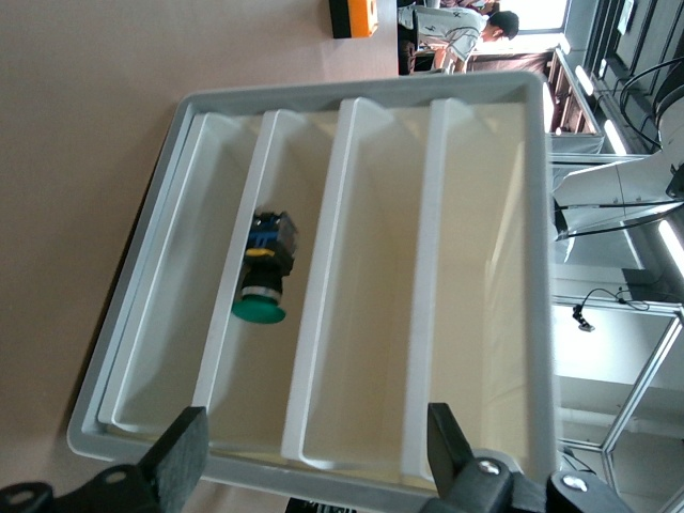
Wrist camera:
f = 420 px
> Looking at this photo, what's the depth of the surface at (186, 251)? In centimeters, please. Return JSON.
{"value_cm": 33.1}
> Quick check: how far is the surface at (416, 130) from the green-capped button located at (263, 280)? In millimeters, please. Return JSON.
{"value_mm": 169}
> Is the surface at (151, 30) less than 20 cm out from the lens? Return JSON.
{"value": false}
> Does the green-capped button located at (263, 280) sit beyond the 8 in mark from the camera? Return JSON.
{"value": true}
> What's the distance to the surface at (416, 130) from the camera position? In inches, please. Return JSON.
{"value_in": 13.0}
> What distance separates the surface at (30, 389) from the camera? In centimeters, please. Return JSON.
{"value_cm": 24.6}
